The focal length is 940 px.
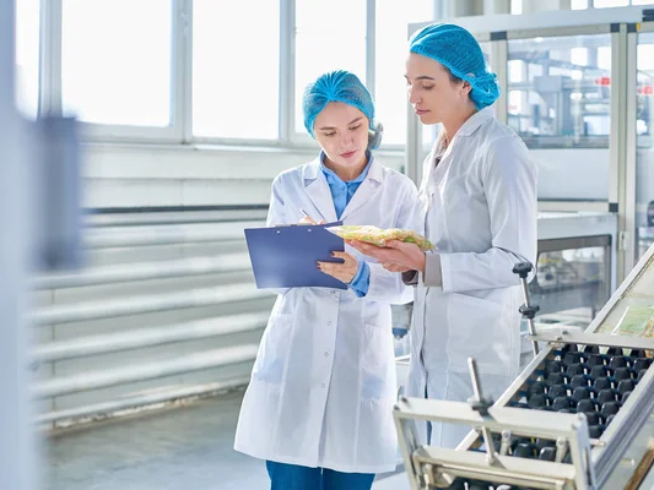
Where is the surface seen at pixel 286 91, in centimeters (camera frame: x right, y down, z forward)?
(-24, -93, 568)

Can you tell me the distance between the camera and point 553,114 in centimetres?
485

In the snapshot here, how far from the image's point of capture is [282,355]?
2254 mm

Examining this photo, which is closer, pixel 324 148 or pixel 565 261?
pixel 324 148

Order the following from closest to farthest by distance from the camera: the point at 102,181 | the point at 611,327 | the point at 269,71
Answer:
the point at 611,327 < the point at 102,181 < the point at 269,71

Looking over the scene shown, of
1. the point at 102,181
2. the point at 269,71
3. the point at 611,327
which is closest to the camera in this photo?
the point at 611,327

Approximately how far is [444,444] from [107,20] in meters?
3.21

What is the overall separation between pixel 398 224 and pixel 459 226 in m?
0.28

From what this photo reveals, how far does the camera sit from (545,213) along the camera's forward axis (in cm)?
476

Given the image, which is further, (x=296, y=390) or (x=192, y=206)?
(x=192, y=206)

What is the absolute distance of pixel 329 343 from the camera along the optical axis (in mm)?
2239

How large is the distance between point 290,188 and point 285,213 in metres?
0.07

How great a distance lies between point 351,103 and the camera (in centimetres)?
231

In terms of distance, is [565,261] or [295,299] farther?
[565,261]

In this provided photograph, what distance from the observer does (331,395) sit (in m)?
2.25

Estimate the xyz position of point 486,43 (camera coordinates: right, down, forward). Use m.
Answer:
(0.80, -1.02, 4.75)

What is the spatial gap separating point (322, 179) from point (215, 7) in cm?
307

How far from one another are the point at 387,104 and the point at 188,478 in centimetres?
347

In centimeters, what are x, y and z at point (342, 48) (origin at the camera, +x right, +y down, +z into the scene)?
(10, -129, 615)

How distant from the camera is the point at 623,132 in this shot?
452 cm

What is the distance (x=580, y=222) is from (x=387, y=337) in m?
2.30

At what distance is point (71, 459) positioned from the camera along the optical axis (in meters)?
4.04

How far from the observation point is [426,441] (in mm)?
2176
